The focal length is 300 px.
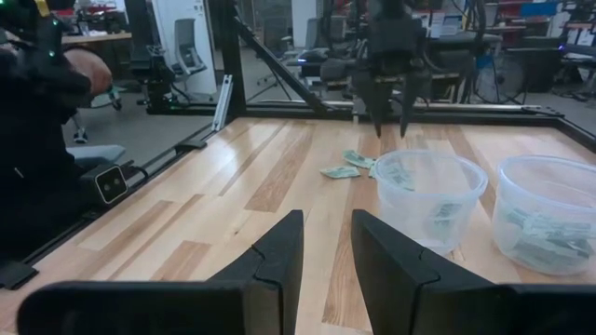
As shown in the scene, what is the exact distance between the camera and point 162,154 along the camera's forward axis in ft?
1.886

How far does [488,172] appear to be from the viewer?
1.550 ft

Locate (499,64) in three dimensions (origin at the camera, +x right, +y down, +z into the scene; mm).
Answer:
(2290, -1188, 3422)

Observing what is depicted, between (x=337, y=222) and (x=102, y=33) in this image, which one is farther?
(x=102, y=33)

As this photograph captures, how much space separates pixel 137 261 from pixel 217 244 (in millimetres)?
86

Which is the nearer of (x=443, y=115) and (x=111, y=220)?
(x=111, y=220)

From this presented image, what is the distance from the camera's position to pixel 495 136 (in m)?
0.610

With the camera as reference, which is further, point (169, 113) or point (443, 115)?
point (169, 113)

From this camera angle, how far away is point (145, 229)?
377 mm

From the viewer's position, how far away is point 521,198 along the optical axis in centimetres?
26.8

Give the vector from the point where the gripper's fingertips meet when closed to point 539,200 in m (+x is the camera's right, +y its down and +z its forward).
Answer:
(0.194, 0.008, 0.145)

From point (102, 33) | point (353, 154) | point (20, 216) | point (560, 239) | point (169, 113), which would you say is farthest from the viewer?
point (102, 33)

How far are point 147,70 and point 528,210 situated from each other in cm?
83.3

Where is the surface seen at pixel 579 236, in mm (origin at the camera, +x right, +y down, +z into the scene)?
(236, 57, 252)

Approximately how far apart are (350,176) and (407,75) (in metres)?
0.172

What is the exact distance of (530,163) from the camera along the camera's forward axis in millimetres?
317

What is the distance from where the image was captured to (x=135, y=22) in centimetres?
70.9

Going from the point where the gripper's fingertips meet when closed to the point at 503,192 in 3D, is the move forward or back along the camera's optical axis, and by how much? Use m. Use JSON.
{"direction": "forward", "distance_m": 0.179}

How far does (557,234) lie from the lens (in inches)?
10.18

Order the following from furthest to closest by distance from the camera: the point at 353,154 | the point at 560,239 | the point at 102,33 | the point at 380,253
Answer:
the point at 102,33 > the point at 353,154 > the point at 560,239 > the point at 380,253

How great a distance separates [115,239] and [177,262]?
9.9cm

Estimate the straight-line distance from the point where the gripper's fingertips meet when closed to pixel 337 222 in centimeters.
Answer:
27.4

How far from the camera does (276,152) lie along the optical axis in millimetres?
582

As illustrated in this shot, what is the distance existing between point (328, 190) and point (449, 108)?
465 millimetres

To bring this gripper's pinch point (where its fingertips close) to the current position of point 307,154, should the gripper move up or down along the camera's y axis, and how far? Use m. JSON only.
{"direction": "up", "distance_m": 0.044}

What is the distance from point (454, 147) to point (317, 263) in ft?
1.297

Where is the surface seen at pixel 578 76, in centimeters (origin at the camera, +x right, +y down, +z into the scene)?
(326.2, -107.4, 350.0)
